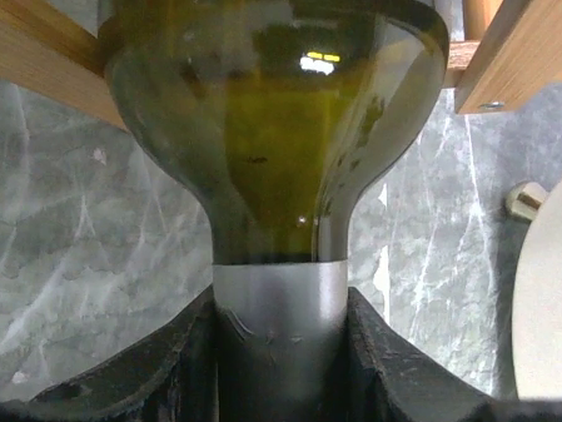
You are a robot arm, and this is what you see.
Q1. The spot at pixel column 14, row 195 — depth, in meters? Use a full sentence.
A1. The spot at pixel column 14, row 195 sits 0.160 m from the camera.

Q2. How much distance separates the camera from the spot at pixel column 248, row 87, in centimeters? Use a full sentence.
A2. Looking through the camera, the spot at pixel column 248, row 87 is about 9.5 cm away.

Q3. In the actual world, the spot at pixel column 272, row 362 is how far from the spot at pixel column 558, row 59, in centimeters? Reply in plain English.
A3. Straight-line distance, the spot at pixel column 272, row 362 to the spot at pixel column 558, row 59: 9.1 cm.

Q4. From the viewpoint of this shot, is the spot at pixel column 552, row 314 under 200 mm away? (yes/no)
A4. no

